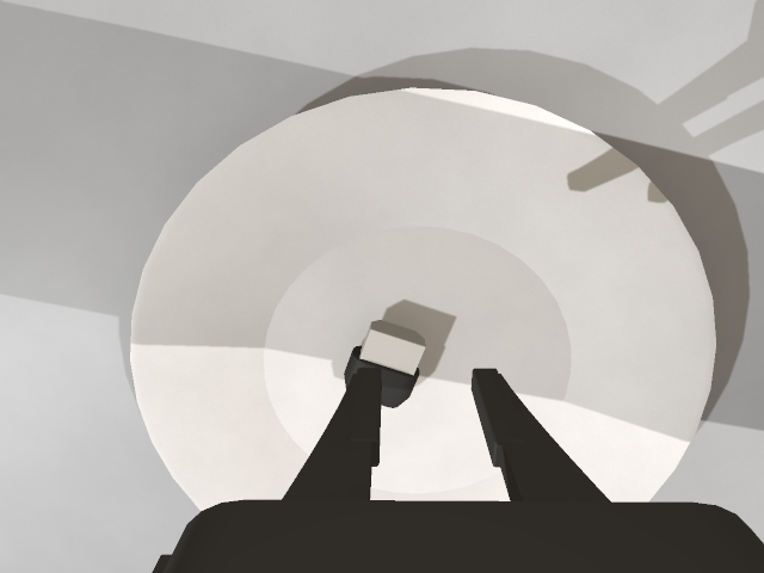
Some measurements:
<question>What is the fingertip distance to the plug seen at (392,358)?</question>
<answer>about 7 centimeters</answer>
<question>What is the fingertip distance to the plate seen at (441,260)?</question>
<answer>about 8 centimeters</answer>
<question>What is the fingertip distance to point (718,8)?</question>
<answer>about 16 centimeters</answer>
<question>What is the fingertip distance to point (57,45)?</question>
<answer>about 18 centimeters</answer>
